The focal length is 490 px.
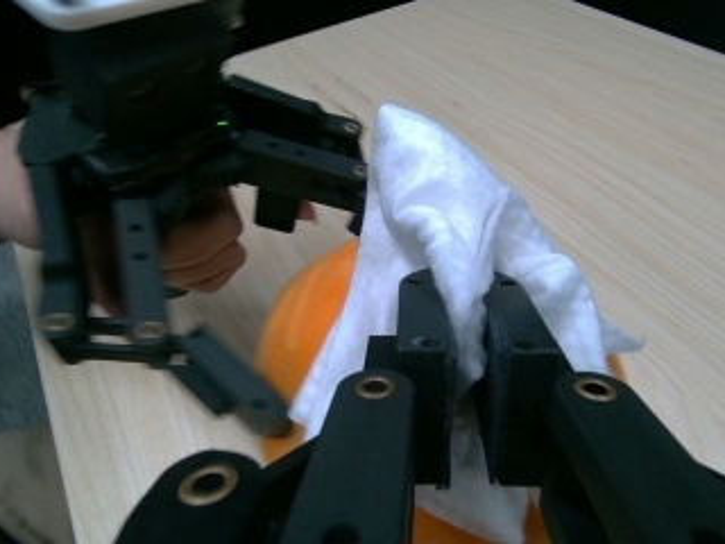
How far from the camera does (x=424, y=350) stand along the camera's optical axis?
7.2 centimetres

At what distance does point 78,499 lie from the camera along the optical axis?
0.740 feet

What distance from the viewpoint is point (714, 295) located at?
0.25 metres

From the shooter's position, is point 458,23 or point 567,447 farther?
point 458,23

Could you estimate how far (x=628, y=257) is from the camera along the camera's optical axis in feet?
0.92

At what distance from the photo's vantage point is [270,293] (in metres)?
0.29

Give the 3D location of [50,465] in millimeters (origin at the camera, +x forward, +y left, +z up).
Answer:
(332, 197, -124)

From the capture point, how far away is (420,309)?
8.5 cm

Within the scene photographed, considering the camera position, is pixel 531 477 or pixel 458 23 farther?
pixel 458 23

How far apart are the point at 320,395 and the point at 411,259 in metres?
0.04

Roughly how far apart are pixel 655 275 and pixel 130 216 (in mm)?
265

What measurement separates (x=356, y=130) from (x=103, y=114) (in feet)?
0.31

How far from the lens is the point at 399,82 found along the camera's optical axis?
0.45m

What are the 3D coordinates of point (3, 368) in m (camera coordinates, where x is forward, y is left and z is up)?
(1.142, 0.777, -0.210)

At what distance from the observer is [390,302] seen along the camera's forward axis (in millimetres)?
110

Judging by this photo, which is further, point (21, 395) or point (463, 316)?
point (21, 395)

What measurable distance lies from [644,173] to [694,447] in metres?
0.20

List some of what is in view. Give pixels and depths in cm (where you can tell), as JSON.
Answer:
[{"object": "wipe", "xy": [438, 193], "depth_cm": 11.1}, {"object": "toy", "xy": [306, 307]}]
